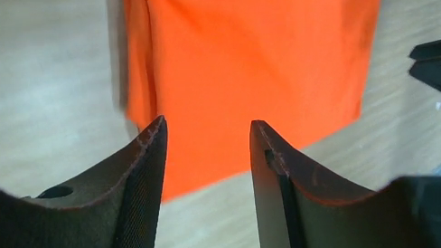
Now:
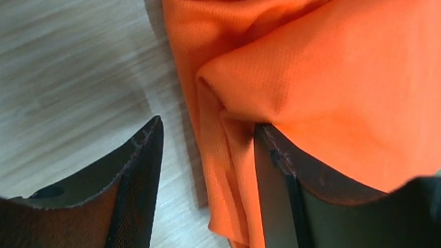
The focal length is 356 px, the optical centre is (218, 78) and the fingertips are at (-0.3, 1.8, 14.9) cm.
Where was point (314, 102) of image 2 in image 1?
[215, 0]
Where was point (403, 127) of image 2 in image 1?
[288, 62]
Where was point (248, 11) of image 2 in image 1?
out of view
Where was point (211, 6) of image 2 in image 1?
out of view
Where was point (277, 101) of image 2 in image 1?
out of view
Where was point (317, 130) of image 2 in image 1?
[216, 27]
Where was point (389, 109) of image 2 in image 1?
[276, 39]
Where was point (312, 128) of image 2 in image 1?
[212, 23]
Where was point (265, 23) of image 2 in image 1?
out of view
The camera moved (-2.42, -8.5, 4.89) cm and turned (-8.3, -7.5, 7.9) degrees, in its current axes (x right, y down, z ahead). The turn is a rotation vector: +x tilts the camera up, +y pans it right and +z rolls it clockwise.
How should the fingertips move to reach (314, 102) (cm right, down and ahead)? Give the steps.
In image 1: (215, 0)
Lens distortion: small
Corrected for the turn = (215, 0) rotated by (8.3, 7.5, -7.9) degrees = (248, -59)
Disparity in y = -59 - 102 = -161 px
Pixels from centre = -59 - 78 = -137 px
Depth = (focal length * move down - pixels from centre * move ahead) / disparity = (356 * (-8.5) - (-137) * 4.89) / (-161) = (-3026 - (-669.93)) / (-161) = -2356.07 / (-161) = 14.6 cm
Right of the camera = (x - centre x) * depth / focal length = (314 - 218) * 14.6 / 356 = 3.9 cm
Down from the camera = (y - centre y) * depth / focal length = (102 - 78) * 14.6 / 356 = 1.0 cm
Offset = (right, down, depth) - fingertips = (3.9, 1.0, 14.6) - (-0.3, 1.8, 14.9) = (4.2, -0.8, -0.3) cm
Would the fingertips close on that exact spot? maybe
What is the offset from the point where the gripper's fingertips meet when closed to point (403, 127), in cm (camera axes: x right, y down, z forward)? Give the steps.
In image 1: (288, 62)
Lens distortion: small
Corrected for the turn = (288, 62) rotated by (8.3, 7.5, -7.9) degrees = (333, -5)
Disparity in y = -5 - 127 = -132 px
Pixels from centre = -5 - 78 = -83 px
Depth = (focal length * move down - pixels from centre * move ahead) / disparity = (356 * (-8.5) - (-83) * 4.89) / (-132) = (-3026 - (-405.87)) / (-132) = -2620.13 / (-132) = 19.8 cm
Right of the camera = (x - centre x) * depth / focal length = (403 - 218) * 19.8 / 356 = 10.3 cm
Down from the camera = (y - centre y) * depth / focal length = (127 - 78) * 19.8 / 356 = 2.7 cm
Offset = (right, down, depth) - fingertips = (10.3, 2.7, 19.8) - (-0.3, 1.8, 14.9) = (10.6, 0.9, 4.9) cm
Would the fingertips close on that exact spot? no
